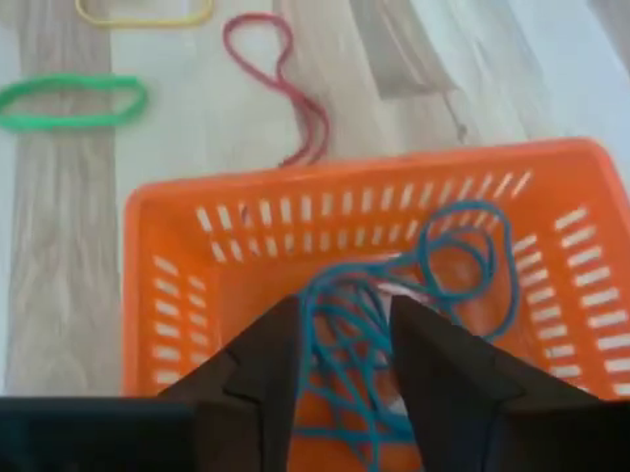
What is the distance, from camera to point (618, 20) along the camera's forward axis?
0.24 m

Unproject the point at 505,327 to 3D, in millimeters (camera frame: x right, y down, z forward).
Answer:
(75, 36, 169)

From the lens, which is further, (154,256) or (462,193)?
(462,193)

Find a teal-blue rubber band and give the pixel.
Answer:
[461, 249]

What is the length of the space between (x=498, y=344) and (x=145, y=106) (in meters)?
0.19

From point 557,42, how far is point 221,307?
22.3cm

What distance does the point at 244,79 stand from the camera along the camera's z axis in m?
0.22

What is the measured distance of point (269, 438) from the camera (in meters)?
0.07

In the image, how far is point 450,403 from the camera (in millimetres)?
72

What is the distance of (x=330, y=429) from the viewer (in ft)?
0.51

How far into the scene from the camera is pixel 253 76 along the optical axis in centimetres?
21.8

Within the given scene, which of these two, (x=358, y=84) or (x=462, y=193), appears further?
(x=358, y=84)

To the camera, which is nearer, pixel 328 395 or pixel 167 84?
pixel 328 395

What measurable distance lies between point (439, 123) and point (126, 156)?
0.15m

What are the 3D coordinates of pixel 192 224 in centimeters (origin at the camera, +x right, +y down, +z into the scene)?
(-4.2, -0.4, 14.5)

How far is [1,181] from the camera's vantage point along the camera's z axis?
0.19 m

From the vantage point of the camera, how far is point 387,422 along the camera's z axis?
15.6 centimetres

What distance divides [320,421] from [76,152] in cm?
16.4
